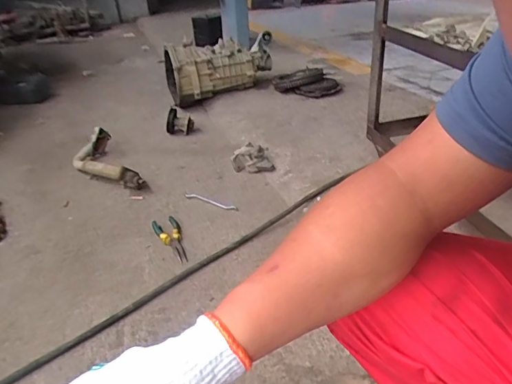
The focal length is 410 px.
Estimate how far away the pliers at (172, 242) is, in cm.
111.7
